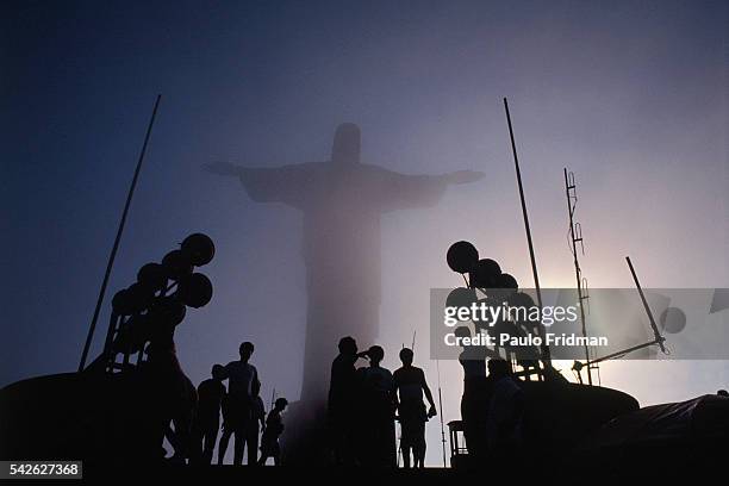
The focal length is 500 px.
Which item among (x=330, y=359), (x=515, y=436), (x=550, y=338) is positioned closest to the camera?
(x=515, y=436)

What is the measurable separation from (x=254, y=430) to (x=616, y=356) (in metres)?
10.1

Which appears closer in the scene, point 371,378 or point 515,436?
point 515,436

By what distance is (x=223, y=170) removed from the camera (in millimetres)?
15680

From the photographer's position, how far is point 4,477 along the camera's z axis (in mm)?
3959

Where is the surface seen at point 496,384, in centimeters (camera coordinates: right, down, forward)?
(135, 145, 513)

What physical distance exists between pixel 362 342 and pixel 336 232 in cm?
326

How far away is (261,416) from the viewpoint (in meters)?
7.61

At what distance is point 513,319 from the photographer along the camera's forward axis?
6590 mm

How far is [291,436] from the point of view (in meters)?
11.7

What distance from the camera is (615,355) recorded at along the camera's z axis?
512 inches

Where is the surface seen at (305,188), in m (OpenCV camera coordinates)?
(-1.88, -1.72, 15.86)

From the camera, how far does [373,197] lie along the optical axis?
15977 millimetres

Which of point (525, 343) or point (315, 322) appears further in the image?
point (315, 322)

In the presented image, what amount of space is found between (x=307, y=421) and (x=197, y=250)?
6.42 meters

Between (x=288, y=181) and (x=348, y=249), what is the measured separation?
342 cm

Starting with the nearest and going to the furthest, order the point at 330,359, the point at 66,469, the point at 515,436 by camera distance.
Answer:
the point at 66,469 < the point at 515,436 < the point at 330,359

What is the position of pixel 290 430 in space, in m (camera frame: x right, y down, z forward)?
(-1.78, 4.47, 11.88)

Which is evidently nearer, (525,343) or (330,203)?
(525,343)

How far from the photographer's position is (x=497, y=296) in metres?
6.87

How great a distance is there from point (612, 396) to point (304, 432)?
774 cm

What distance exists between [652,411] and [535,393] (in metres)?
1.33

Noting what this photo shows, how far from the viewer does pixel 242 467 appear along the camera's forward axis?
3984 millimetres
